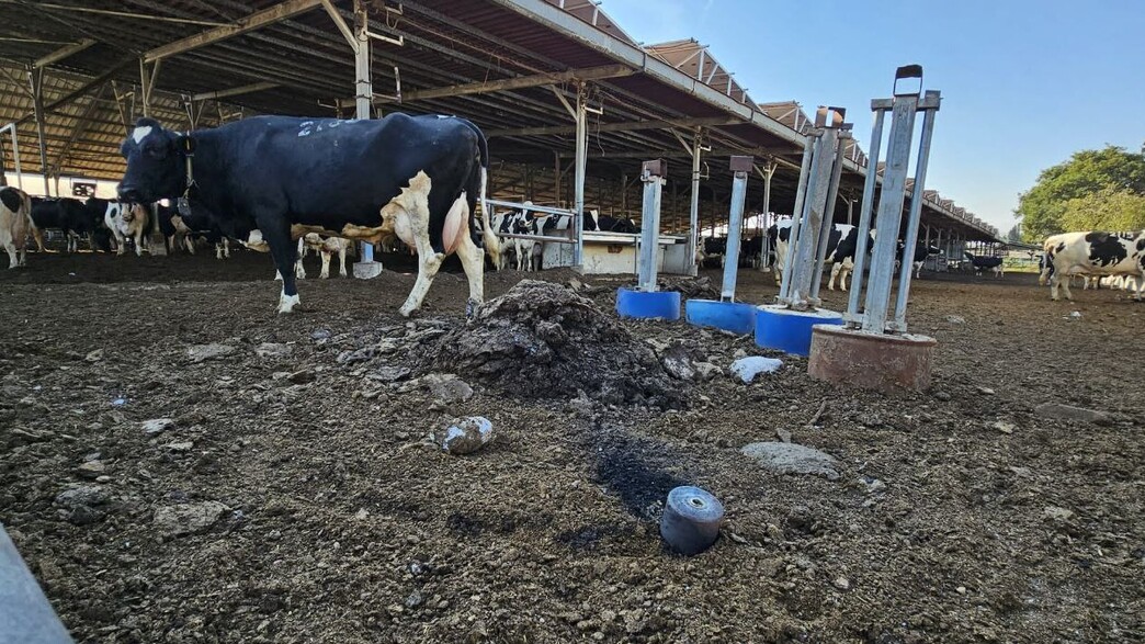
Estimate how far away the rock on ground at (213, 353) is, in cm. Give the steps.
Edge pixels: (187, 356), (234, 347)
Physical size ≈ 30.8 cm
Apparent size = √((234 - 187)² + (356 - 347)²) = 48 px
Focal length ≈ 560 px
Distance = focal length × physical size / apparent size = 560 × 30.8 / 48 = 359.3 cm
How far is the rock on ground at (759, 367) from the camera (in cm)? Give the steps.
Edge pixels: (735, 376), (775, 358)
Physical size ≈ 31.1 cm
Apparent size = √((775 - 735)² + (376 - 358)²) = 44 px
Distance = focal length × physical size / apparent size = 560 × 31.1 / 44 = 395.8 cm
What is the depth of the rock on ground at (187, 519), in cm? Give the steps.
Edge pixels: (153, 522), (230, 510)
Physical size ≈ 24.3 cm
Apparent size = √((230 - 153)² + (522 - 510)²) = 78 px
Distance = focal length × physical size / apparent size = 560 × 24.3 / 78 = 174.5 cm
